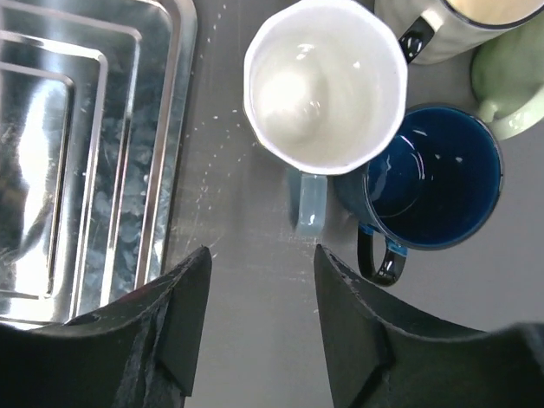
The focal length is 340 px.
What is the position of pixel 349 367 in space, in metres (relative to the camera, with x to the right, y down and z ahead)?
(0.020, 0.042, 0.086)

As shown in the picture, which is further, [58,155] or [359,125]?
[58,155]

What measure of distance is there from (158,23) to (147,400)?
0.265m

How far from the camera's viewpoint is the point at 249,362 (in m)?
0.293

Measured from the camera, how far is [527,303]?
31.2 cm

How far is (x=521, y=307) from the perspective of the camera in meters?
0.312

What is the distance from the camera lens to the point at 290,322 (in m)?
0.293

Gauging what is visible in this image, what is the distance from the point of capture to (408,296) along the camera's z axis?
301 mm

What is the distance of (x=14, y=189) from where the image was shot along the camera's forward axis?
0.260m

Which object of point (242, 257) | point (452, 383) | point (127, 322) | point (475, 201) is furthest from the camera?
point (242, 257)

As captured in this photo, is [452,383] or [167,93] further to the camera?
[167,93]

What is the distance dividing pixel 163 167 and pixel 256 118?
0.129 metres

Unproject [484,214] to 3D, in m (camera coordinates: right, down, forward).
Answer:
(0.131, 0.006, 0.208)

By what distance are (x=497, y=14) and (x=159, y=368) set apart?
0.252 metres

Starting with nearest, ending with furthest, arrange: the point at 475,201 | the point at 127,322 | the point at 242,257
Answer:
the point at 127,322 < the point at 475,201 < the point at 242,257

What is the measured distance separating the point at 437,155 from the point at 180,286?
0.229 metres

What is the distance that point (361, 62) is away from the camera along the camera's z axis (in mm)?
174

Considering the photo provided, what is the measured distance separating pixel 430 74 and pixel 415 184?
0.092 metres

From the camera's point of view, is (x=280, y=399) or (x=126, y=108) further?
(x=280, y=399)

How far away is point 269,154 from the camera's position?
0.906 feet

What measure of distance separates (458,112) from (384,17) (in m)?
0.104

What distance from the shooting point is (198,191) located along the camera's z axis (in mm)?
274

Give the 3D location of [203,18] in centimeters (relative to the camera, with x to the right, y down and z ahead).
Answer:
(-5.3, -14.3, 26.1)
